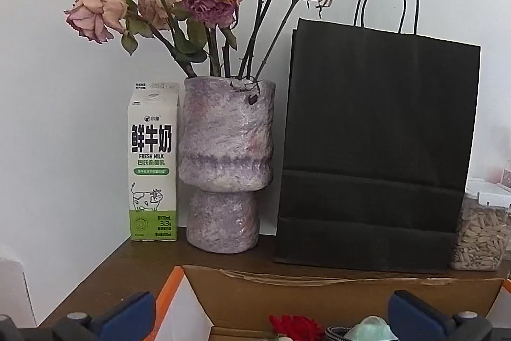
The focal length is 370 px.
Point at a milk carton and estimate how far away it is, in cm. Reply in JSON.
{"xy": [153, 165], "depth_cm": 50.9}
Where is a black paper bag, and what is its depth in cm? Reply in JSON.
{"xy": [379, 150], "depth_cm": 46.8}
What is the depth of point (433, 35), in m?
0.512
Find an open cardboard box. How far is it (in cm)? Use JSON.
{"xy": [325, 297], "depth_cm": 32.7}
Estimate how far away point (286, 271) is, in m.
0.494
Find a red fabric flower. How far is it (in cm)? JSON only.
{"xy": [298, 331], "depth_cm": 28.4}
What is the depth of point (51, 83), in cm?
57.9
